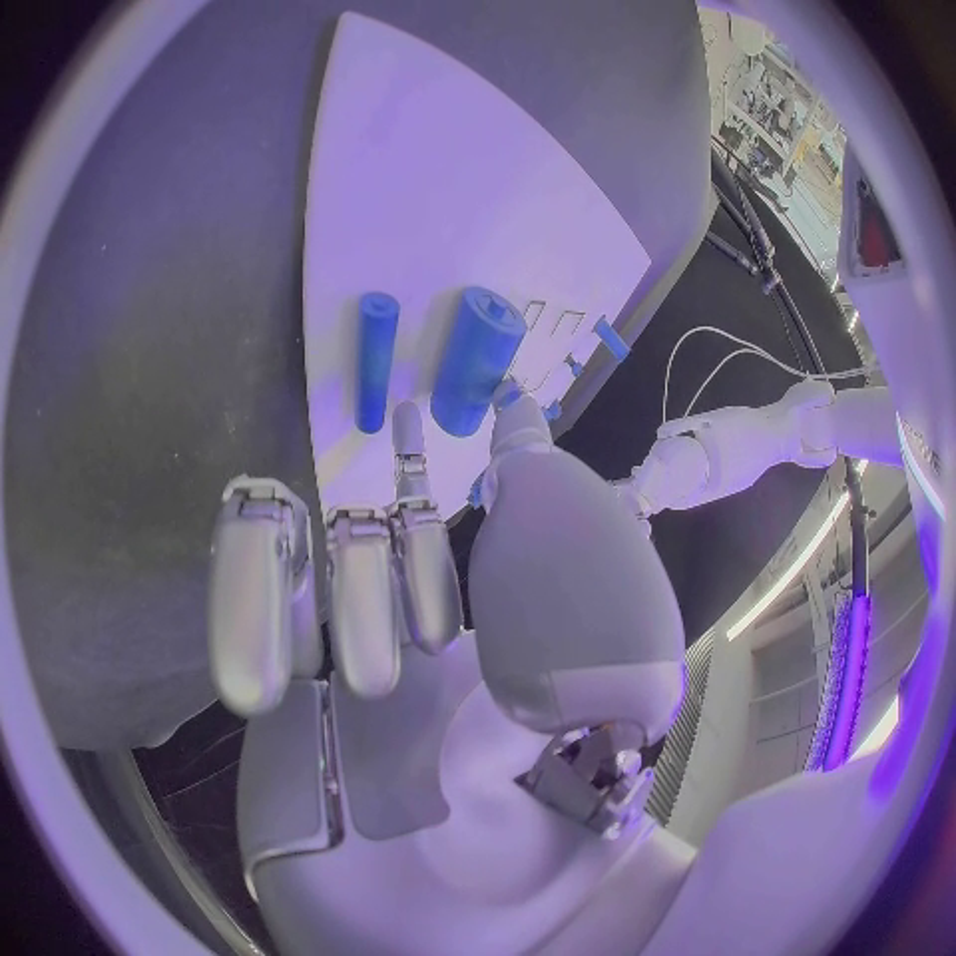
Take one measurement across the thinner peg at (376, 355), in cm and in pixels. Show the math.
Actual span ≈ 4.9 cm
Edges: (373, 433), (379, 294)
Span in pixels = √((379 - 373)² + (433 - 294)²) = 139 px
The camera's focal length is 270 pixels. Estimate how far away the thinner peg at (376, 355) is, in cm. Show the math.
Distance from the camera = focal length · actual span / span in pixels = 270 · 4.9 / 139 = 9.5 cm
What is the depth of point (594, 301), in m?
0.221
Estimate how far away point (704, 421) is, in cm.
31.3
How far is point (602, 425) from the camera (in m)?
0.790
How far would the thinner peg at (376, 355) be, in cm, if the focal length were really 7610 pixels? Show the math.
Distance from the camera = focal length · actual span / span in pixels = 7610 · 4.9 / 139 = 268.3 cm
